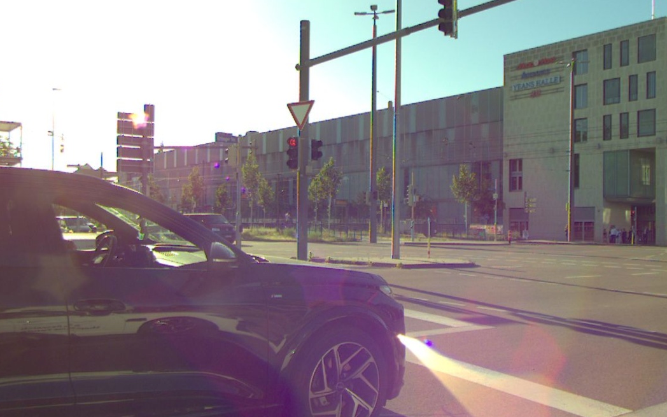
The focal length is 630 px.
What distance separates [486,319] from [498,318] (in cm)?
20

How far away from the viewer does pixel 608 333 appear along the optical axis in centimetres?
803

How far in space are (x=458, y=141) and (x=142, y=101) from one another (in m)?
55.2

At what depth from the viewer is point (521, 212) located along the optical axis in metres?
69.9

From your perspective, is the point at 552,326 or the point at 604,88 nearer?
the point at 552,326

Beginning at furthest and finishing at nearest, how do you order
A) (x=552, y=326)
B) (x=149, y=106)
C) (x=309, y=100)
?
(x=149, y=106), (x=309, y=100), (x=552, y=326)

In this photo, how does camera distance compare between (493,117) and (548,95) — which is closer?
(548,95)

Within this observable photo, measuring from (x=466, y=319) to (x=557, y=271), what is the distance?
877 centimetres

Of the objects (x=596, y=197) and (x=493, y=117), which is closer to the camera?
(x=596, y=197)

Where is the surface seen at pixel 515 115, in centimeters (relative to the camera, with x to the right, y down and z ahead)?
(2073, -1036, 7492)

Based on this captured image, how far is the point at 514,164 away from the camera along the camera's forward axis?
75412 millimetres

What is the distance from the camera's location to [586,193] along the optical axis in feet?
225

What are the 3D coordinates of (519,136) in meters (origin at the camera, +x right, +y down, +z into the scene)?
(21.10, -7.97, 74.50)

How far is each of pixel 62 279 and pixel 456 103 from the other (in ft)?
262

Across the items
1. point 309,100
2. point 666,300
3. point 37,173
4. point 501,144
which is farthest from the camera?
point 501,144

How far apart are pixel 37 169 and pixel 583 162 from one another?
2814 inches

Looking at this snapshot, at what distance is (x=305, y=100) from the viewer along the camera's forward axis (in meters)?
16.2

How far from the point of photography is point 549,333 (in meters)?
7.98

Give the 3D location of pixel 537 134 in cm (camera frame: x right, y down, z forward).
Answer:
(2256, -803, 7288)

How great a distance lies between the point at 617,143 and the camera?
2612 inches

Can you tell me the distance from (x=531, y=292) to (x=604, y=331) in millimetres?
3644

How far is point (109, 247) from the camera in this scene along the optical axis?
15.4 ft

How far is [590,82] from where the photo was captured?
2699 inches
